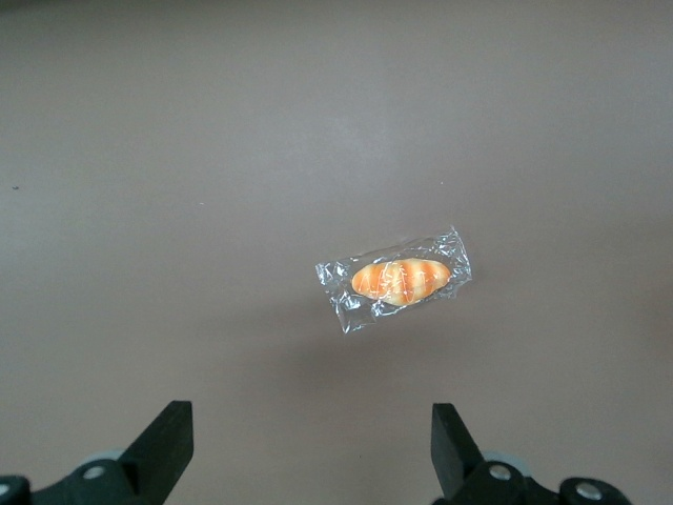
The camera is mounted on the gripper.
The distance from the camera to the wrapped bread roll at pixel x=399, y=280 comes out to 557 millimeters.
The spot at x=423, y=85 is at a depth of 550 millimeters.
The range from the camera to the spot at x=618, y=211 is 564 millimeters.
The distance between the lens and the spot at x=616, y=251 is 570 millimeters.
The camera sees the spot at x=9, y=311 at a depth of 592 millimeters.
